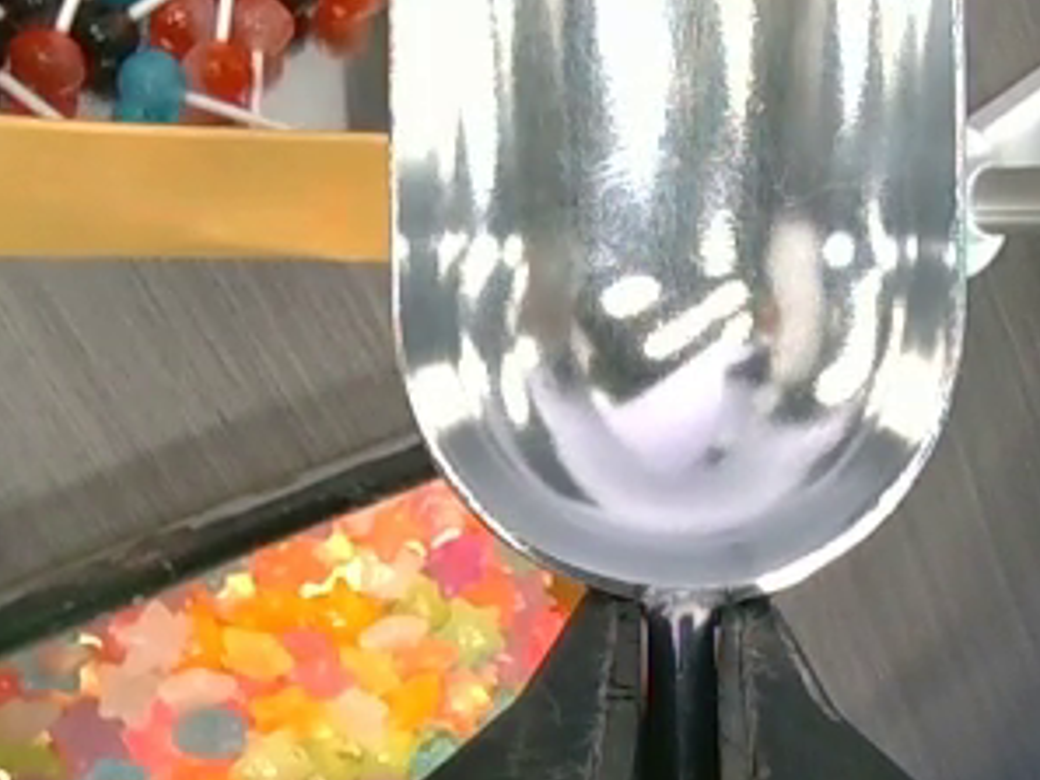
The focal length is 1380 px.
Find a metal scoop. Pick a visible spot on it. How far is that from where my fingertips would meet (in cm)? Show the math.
Where the fingertips would meet: pixel (690, 622), depth ~ 14.9 cm
Metal scoop: pixel (684, 281), depth ~ 12.8 cm
Forward = object depth - fingertip depth = 12.8 - 14.9 = -2.1 cm
Right of the fingertips ~ 0.0 cm
Down from the fingertips ~ -3.4 cm
Straight-line distance = sqrt(forward**2 + right**2 + down**2) = sqrt((-2.1)**2 + 0.0**2 + (-3.4)**2) = 4.0 cm
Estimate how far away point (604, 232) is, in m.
0.13
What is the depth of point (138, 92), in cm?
31.9
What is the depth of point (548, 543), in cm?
13.1
